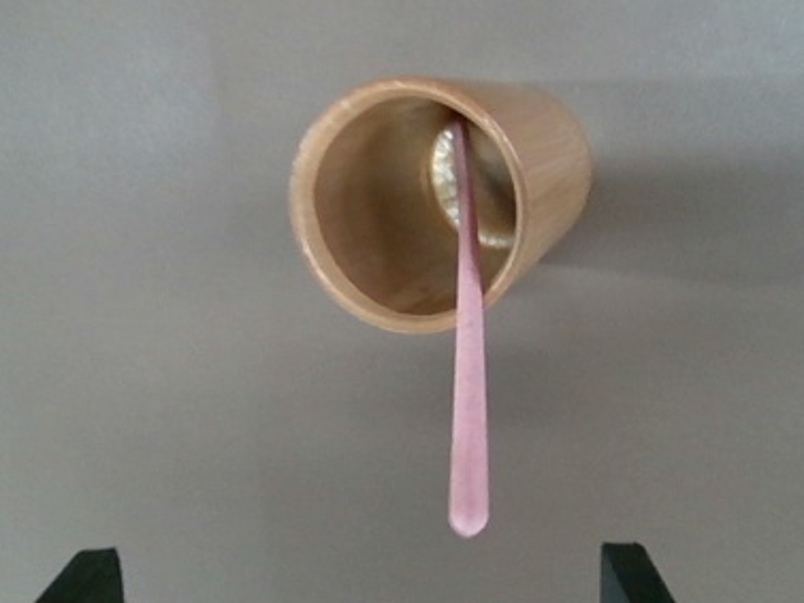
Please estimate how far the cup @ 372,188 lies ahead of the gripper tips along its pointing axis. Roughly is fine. ~166 millimeters
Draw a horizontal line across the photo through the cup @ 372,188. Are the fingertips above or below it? Below
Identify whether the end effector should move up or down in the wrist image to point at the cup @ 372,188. Up
